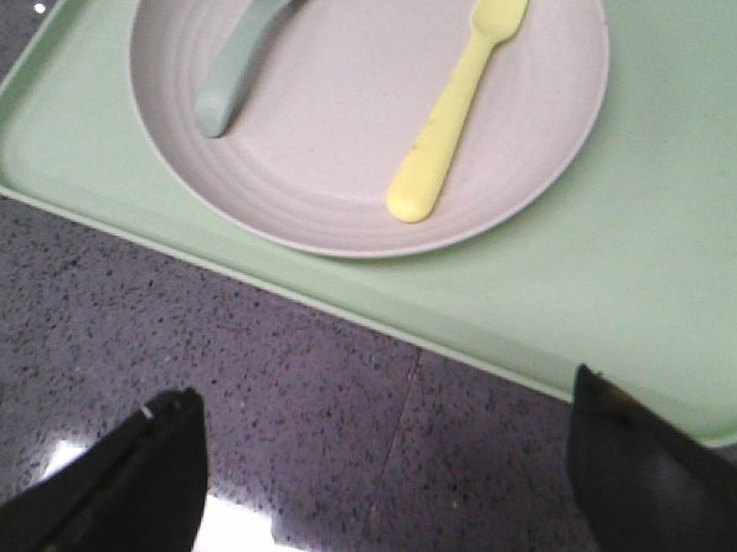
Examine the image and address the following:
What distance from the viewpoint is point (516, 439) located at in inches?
10.10

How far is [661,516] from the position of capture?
0.083 m

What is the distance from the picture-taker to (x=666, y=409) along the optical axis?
25.4cm

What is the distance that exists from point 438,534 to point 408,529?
0.012 metres

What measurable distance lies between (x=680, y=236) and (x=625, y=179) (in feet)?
0.118

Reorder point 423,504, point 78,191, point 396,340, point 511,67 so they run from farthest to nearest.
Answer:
1. point 511,67
2. point 78,191
3. point 396,340
4. point 423,504

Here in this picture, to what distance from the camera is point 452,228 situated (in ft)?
0.888

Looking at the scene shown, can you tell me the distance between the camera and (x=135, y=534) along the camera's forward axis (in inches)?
3.49

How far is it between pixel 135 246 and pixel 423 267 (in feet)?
0.441

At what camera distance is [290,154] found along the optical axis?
0.980ft

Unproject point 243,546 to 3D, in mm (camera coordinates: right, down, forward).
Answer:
(-49, 107, 247)

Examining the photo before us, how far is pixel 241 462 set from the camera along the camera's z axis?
25.6 centimetres

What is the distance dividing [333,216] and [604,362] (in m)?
0.137

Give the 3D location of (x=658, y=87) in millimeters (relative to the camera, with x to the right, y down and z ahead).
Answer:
(145, -95, 306)

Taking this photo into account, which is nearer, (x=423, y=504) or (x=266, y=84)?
(x=423, y=504)

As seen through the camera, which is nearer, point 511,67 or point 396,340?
point 396,340

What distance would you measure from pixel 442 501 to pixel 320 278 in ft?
0.351

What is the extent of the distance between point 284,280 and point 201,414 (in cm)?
15.9

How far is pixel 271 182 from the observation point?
0.295 metres

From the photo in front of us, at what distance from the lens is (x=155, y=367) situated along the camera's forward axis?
0.269 metres

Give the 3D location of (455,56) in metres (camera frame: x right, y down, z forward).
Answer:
(0.045, -0.114, 0.315)

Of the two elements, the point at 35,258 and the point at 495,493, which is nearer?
the point at 495,493

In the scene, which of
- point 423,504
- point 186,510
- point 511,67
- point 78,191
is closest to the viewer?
point 186,510
